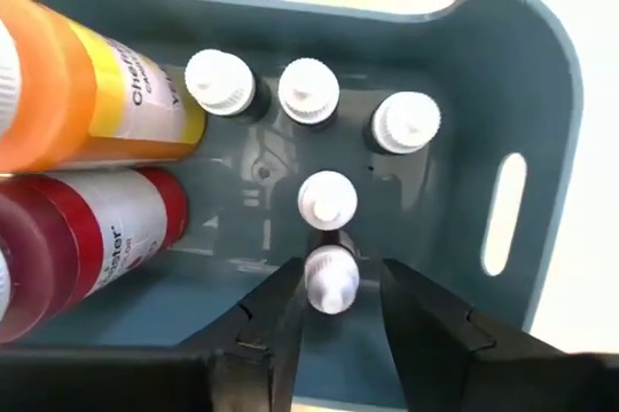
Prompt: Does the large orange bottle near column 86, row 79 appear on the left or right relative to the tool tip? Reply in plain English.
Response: The side of the gripper that the large orange bottle near column 86, row 79 is on is the left.

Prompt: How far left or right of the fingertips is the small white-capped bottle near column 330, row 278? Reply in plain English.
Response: The horizontal offset in the image from the tool tip to the small white-capped bottle near column 330, row 278 is 0.3 cm to the left.

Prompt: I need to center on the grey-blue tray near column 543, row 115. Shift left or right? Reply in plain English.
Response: The side of the gripper that the grey-blue tray near column 543, row 115 is on is the right.

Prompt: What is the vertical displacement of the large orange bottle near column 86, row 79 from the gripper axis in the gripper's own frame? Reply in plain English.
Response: The vertical component of the large orange bottle near column 86, row 79's offset from the gripper axis, in the wrist image, is 5.5 cm up.

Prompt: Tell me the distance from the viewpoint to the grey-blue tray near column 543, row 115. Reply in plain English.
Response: The distance between the lens and the grey-blue tray near column 543, row 115 is 8.7 cm.

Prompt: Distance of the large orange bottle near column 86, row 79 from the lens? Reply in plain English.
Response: The camera is separated from the large orange bottle near column 86, row 79 by 7.3 cm.

